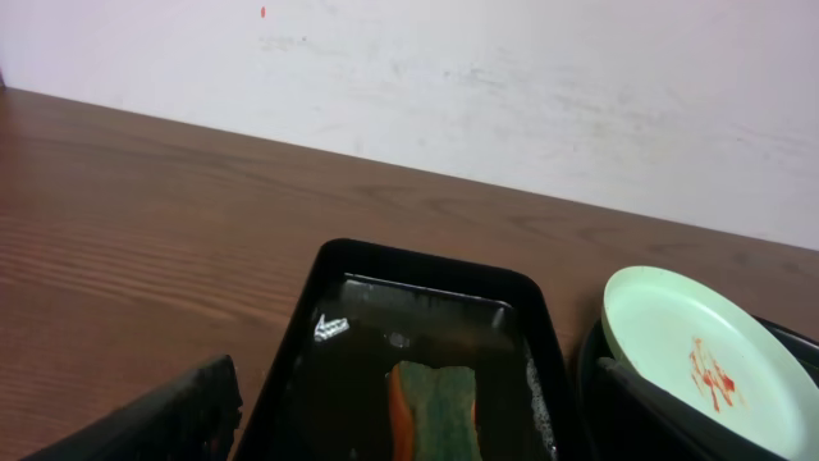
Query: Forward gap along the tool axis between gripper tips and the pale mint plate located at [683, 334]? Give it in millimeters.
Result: 223 millimeters
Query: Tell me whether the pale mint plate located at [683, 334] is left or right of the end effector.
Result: Right
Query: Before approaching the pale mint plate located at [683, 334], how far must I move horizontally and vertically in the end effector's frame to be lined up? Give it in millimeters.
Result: 245 millimeters to the right, 175 millimeters down
